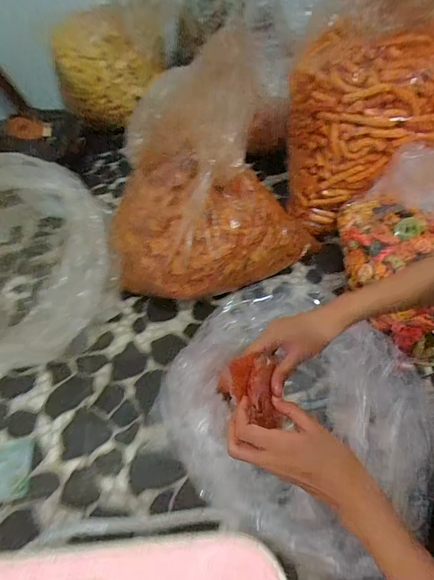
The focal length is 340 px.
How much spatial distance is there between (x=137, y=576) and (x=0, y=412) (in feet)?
1.610

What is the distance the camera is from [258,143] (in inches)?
37.21

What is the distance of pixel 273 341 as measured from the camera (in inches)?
14.95

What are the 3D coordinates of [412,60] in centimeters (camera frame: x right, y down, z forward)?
(31.2, -36.5, 54.3)

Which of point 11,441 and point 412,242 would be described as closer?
point 412,242

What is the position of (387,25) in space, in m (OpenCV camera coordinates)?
(0.247, -0.381, 0.493)

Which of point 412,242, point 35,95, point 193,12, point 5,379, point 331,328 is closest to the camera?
point 331,328

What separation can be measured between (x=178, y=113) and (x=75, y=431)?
568 millimetres

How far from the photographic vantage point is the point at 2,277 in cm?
79.9

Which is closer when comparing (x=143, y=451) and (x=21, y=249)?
(x=143, y=451)

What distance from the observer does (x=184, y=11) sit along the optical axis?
0.784m

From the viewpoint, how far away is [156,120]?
0.558 meters

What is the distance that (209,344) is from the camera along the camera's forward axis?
556 mm

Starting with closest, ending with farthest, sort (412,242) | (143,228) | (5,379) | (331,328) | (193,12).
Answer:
(331,328) → (412,242) → (143,228) → (5,379) → (193,12)

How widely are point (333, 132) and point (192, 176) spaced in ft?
0.923

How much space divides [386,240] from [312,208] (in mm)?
230

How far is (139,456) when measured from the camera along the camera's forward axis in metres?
0.566

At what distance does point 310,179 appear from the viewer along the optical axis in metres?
0.720

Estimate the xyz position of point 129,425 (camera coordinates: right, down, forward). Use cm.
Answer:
(-15.7, 24.2, 60.8)

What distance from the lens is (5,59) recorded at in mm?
1030

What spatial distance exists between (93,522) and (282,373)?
1.292 ft

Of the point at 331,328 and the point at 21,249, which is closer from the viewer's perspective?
the point at 331,328

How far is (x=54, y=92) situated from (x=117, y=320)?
804 millimetres
